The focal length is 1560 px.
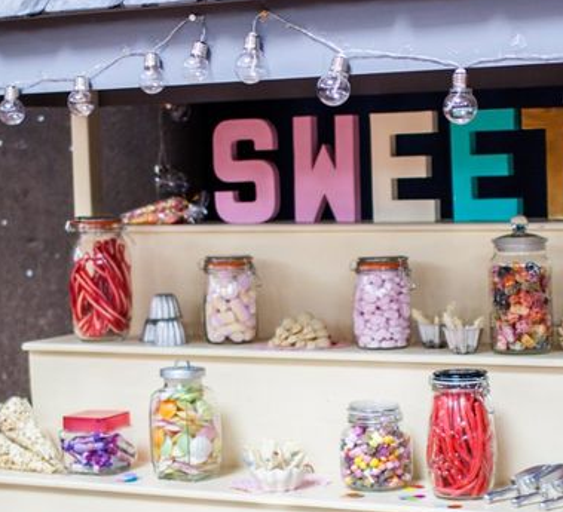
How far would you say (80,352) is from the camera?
3.64 metres

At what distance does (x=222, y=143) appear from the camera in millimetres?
3794

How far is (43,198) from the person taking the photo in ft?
14.8

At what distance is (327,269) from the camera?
3524 mm

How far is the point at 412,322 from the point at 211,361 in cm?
45

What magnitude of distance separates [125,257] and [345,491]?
34.3 inches

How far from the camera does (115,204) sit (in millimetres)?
4449

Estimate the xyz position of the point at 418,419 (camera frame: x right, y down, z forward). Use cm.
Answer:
(29, 34, 324)

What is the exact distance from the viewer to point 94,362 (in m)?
3.63

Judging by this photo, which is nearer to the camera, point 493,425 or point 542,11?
point 542,11

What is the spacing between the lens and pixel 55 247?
453cm

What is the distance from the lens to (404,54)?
8.95 feet

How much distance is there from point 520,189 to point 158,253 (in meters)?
0.87

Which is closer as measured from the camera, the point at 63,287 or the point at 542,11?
the point at 542,11

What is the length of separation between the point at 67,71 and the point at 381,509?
107 centimetres

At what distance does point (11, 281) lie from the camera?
4.59 meters

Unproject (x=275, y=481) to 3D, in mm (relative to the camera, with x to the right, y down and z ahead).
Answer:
(-12, 466, 3213)

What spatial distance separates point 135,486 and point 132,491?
1 centimetres

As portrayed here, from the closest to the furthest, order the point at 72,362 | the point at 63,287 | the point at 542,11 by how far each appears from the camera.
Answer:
the point at 542,11 → the point at 72,362 → the point at 63,287

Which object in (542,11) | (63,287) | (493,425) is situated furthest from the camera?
(63,287)

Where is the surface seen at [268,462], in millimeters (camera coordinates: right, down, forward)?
(-28, 432, 3259)

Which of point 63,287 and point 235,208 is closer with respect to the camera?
point 235,208

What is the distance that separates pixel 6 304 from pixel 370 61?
214 cm
